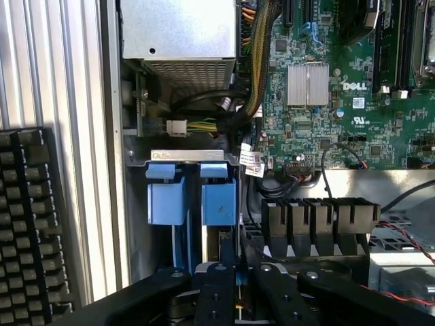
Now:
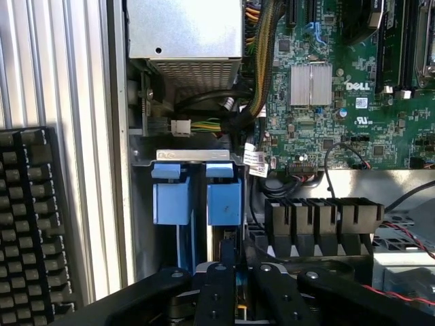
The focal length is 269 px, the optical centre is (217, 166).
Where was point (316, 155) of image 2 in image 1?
[313, 155]
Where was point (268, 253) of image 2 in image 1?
[265, 253]
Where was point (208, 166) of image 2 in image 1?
[202, 166]
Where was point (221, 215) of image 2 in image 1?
[216, 215]
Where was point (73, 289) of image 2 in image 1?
[71, 289]
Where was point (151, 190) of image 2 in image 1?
[146, 190]
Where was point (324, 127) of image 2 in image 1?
[321, 127]
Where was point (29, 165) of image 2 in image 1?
[26, 165]
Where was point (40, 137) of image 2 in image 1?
[37, 137]
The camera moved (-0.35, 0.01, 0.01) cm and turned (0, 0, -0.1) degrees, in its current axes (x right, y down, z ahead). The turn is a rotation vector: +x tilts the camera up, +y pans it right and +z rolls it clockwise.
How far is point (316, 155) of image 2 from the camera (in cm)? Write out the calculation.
Same point in image 1: (313, 155)
Lens distortion: small
With the camera's turn undone = (313, 155) rotated by (0, 0, 0.1) degrees = (313, 155)
Disparity in x = 313 - 316 = -3 px, too small to triangulate
Depth by eye ≈ 30.4 cm
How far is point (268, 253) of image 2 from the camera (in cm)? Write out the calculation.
Same point in image 1: (265, 253)
Lens distortion: small
With the camera's turn undone = (265, 253) rotated by (0, 0, 0.1) degrees = (265, 253)
Disparity in x = 265 - 268 = -3 px, too small to triangulate
Depth by eye ≈ 23.0 cm
